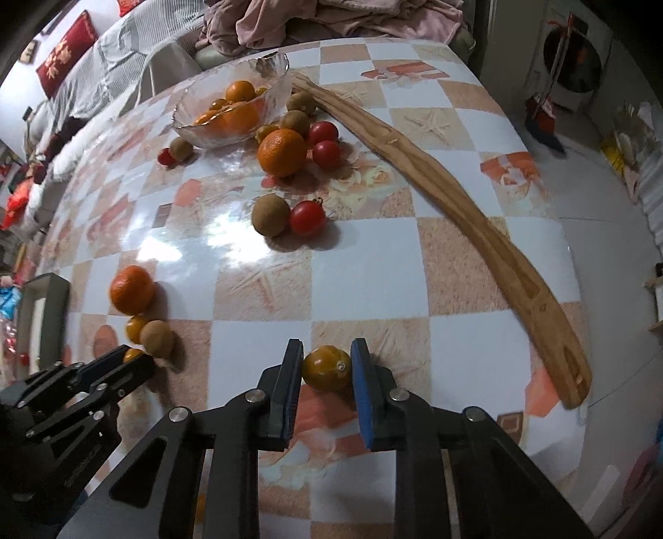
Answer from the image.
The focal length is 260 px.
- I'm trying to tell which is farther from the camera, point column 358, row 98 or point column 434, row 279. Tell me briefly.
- Point column 358, row 98 is the more distant one.
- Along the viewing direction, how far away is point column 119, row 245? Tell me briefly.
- That's 19.6 cm.
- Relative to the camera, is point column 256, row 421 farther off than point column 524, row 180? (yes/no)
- no
